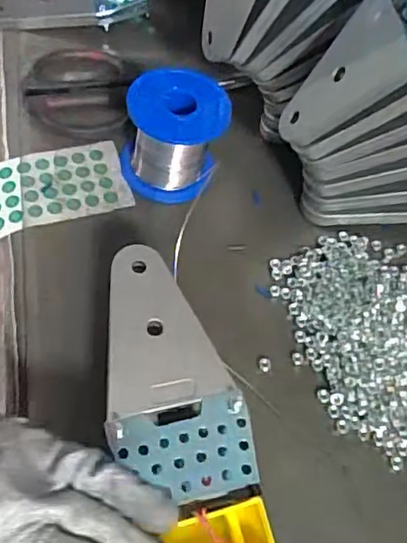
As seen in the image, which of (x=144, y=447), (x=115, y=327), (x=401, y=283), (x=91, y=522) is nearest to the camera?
(x=91, y=522)

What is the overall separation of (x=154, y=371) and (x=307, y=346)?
0.107 meters

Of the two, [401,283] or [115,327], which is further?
[401,283]

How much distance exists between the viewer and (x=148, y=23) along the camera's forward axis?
492 mm

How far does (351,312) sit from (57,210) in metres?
0.198

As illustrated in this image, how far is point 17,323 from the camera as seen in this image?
1.139 ft

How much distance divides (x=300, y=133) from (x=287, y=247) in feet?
0.269

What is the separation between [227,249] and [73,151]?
13.2 centimetres

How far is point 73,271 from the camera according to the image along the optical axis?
0.366 m

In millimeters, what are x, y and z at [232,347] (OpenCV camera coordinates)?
(17, 45, 356)

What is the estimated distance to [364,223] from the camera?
16.25 inches

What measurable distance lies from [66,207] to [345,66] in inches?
7.67

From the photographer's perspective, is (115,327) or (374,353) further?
(374,353)

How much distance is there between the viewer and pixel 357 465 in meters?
0.338

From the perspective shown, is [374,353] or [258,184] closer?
[374,353]

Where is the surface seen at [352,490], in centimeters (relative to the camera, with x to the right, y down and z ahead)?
(7.9, 11.7, 33.2)

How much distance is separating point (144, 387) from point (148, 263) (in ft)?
0.226

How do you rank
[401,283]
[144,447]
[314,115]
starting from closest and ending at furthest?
1. [144,447]
2. [314,115]
3. [401,283]

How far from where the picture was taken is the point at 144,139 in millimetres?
368

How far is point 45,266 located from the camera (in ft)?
1.204

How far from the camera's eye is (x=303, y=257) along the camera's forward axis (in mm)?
393

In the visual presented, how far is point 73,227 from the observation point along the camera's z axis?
0.381 meters

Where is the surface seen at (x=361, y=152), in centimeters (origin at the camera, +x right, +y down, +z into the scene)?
(9.4, -7.2, 35.9)
